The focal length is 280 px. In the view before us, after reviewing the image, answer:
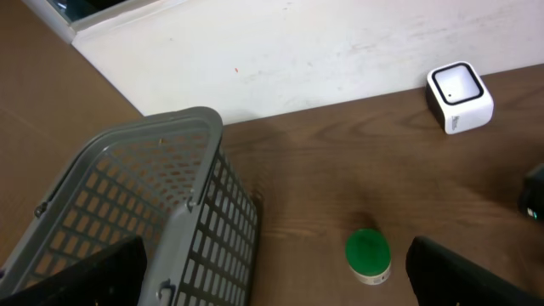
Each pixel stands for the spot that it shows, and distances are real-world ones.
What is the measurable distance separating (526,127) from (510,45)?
7.00 inches

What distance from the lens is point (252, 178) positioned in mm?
677

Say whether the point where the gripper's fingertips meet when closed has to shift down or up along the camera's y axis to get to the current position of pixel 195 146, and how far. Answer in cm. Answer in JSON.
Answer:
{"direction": "up", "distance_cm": 4.6}

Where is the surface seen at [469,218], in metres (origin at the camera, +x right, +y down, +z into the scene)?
(0.331, 0.111, 0.463)

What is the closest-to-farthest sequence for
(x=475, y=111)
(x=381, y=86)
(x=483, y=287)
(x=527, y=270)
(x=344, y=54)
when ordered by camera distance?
(x=483, y=287), (x=527, y=270), (x=475, y=111), (x=344, y=54), (x=381, y=86)

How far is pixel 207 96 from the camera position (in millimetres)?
754

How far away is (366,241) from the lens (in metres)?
0.42

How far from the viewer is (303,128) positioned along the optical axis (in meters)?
0.71

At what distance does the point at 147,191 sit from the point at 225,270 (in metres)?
0.28

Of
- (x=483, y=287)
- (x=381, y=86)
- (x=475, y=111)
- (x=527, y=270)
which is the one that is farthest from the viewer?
(x=381, y=86)

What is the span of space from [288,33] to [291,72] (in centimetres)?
10.0

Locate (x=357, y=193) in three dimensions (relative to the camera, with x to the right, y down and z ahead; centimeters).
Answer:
(16.8, 8.1, 55.9)

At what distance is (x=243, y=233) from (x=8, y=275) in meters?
0.32

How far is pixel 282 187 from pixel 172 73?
1.329ft

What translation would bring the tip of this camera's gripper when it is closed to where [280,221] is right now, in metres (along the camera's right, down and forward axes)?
(0.013, 0.109, 0.486)

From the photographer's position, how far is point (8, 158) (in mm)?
501

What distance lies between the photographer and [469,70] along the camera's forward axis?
1.774ft

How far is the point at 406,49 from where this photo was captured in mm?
590

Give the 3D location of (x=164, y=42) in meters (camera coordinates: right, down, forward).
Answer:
(-0.255, -0.256, 0.635)

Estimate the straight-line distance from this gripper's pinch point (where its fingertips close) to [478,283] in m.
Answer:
0.06

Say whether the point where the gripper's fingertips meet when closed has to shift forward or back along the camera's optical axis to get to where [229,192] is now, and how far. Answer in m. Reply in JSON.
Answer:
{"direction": "forward", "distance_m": 0.338}

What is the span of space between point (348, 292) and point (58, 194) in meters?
0.50

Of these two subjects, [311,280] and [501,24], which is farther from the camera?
[501,24]

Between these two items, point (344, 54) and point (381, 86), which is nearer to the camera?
point (344, 54)

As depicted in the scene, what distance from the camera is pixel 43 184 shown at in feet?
1.79

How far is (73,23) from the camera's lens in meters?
0.65
